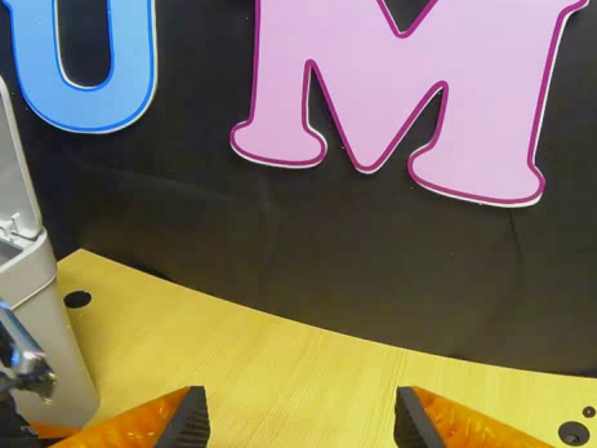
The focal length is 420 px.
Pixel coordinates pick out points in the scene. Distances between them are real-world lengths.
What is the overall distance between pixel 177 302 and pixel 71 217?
0.279 metres

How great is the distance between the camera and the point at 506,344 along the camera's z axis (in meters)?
0.522

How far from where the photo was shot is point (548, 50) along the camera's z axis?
0.301m

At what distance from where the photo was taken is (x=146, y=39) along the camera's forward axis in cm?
43.4

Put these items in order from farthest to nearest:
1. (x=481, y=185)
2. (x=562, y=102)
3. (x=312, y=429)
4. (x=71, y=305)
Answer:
(x=71, y=305) > (x=312, y=429) > (x=481, y=185) > (x=562, y=102)

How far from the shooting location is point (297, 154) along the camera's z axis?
458 mm

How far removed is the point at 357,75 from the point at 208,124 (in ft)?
0.640

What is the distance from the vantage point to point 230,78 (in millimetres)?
433

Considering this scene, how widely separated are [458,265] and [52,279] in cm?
45.3

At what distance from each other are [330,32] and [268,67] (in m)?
0.080

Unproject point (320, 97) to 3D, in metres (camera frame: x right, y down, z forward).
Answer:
(0.023, -0.149, 0.410)

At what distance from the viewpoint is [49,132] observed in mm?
576

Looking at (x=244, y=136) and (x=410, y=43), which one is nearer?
(x=410, y=43)

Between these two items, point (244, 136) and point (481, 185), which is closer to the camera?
point (481, 185)

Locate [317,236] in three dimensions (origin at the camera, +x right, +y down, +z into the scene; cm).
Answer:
(2.5, 1.9, 52.4)

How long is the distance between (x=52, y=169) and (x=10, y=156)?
0.373m

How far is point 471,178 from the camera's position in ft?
1.314

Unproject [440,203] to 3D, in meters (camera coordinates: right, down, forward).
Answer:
(0.155, -0.025, 0.432)

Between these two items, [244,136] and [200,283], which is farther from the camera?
[200,283]

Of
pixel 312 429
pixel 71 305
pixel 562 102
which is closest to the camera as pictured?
pixel 562 102

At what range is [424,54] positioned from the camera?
0.349 meters

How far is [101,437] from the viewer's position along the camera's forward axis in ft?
0.320

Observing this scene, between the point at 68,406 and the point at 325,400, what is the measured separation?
33.4 cm
